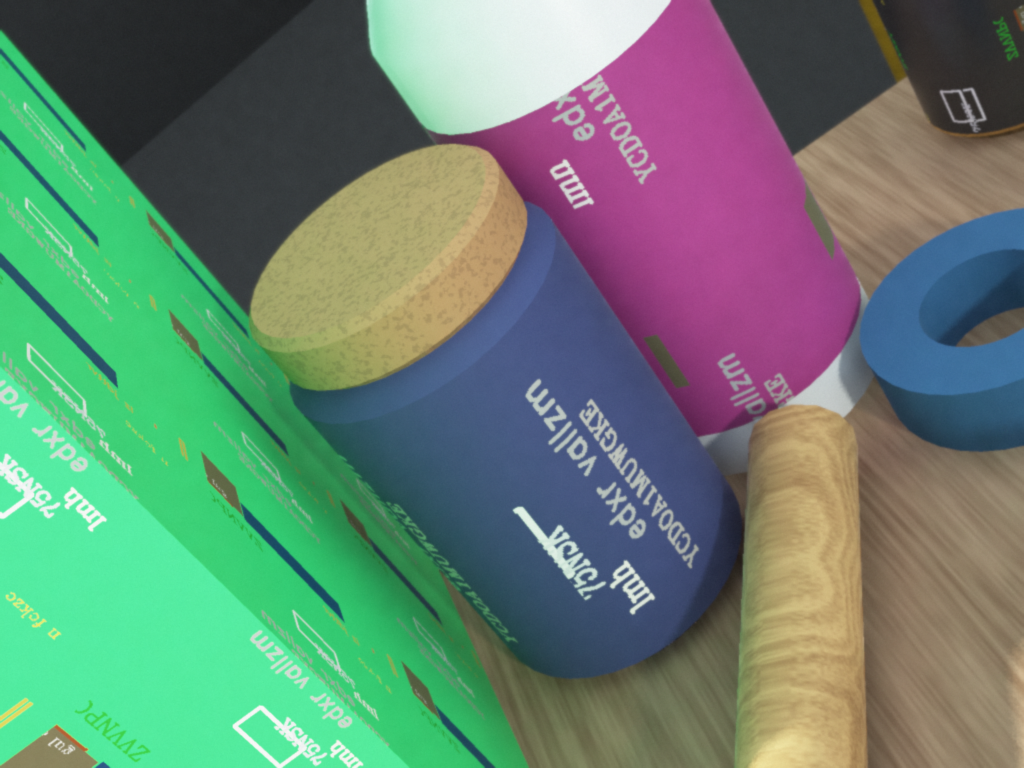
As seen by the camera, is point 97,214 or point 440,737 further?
point 97,214

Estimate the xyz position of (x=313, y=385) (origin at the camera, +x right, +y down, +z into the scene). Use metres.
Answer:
(-0.040, 0.000, 0.285)

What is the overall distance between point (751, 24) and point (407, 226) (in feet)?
5.658

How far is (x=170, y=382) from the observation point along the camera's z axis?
26.0 centimetres

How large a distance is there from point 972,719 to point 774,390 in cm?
9.6

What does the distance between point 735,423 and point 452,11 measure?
0.405 feet

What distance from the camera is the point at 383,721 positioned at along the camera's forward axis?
0.238 m

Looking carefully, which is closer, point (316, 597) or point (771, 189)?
point (316, 597)

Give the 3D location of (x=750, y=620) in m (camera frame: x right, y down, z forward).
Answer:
(0.049, 0.048, 0.290)

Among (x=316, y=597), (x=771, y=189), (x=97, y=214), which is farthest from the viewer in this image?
(x=771, y=189)

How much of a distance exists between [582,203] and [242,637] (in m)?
0.136

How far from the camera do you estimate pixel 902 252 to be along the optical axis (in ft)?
1.272

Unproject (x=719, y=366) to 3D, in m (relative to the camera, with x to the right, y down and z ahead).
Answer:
(0.049, -0.004, 0.337)

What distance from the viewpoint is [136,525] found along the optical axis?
199 millimetres

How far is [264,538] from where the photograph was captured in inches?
9.72

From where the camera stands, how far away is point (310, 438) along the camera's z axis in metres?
0.351

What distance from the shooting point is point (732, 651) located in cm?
31.9

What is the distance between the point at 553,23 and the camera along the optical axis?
286mm

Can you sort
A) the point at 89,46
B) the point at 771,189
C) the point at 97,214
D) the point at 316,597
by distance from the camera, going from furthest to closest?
the point at 89,46 → the point at 771,189 → the point at 97,214 → the point at 316,597

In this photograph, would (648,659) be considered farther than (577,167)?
Yes

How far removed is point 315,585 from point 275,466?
4.3 cm

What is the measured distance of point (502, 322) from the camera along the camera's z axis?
0.912 ft

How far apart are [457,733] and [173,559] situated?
0.322 ft
